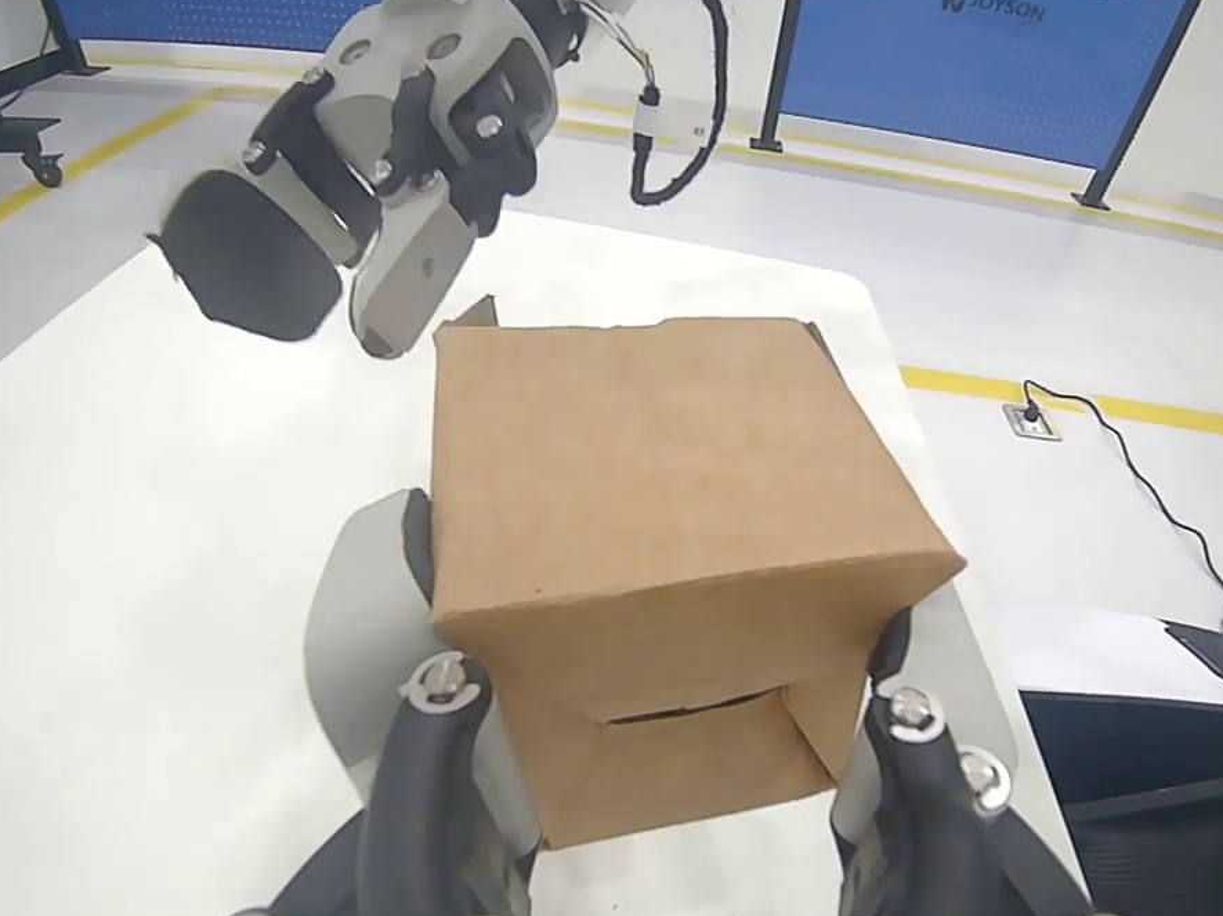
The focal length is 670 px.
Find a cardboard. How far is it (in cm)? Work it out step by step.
Location: (681, 542)
Opposite edges: (436, 588), (955, 572)
Size in pixels = √((955 − 436)² + (588 − 572)²) = 519 px
True size ≈ 7.9 cm
Distance from the camera = focal length × true size ÷ size in pixels = 670 × 7.9 ÷ 519 = 10.2 cm
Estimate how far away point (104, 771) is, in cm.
23.4
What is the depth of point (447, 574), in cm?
8.9
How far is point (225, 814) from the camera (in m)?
0.23
